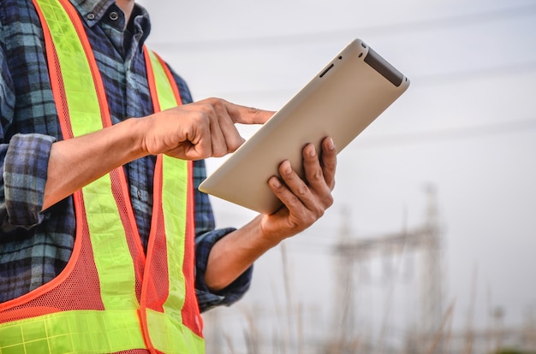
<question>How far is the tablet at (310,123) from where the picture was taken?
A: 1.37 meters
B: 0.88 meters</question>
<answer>A: 1.37 meters</answer>
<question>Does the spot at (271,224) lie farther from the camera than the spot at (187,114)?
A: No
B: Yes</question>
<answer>B: Yes</answer>
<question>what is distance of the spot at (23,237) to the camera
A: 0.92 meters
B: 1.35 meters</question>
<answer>B: 1.35 meters</answer>
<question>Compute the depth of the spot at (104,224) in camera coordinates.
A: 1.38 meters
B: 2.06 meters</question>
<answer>A: 1.38 meters</answer>
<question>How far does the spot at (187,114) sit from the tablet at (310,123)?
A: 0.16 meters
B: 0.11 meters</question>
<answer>A: 0.16 meters</answer>
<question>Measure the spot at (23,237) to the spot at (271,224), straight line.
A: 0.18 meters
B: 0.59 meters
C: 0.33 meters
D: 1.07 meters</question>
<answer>C: 0.33 meters</answer>
